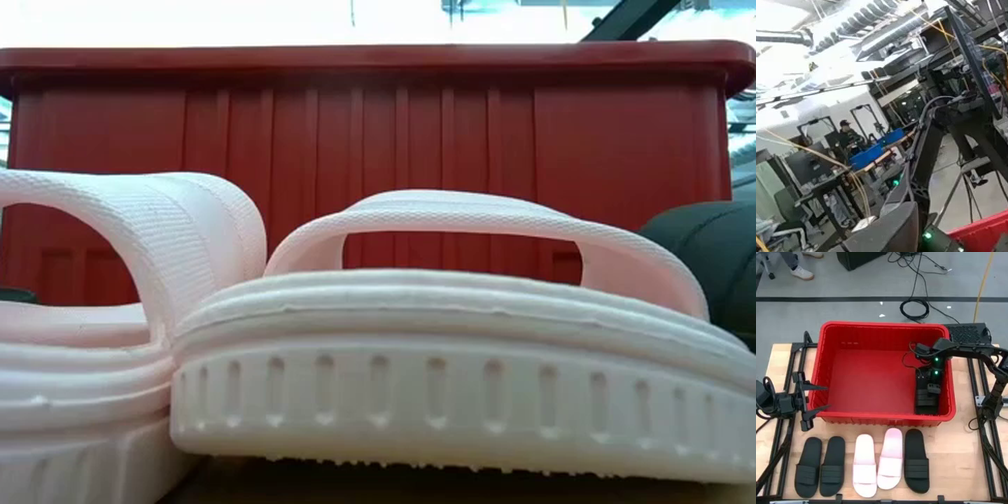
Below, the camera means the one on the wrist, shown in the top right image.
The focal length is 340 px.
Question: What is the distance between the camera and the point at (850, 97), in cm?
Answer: 573.8

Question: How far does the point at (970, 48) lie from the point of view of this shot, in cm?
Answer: 115.6

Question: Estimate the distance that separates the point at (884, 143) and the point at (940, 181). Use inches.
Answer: 42.9

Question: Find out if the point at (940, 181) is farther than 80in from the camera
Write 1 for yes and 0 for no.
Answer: 1

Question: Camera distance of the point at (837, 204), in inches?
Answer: 184.0

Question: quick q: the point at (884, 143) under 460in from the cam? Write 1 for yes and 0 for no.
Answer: 1

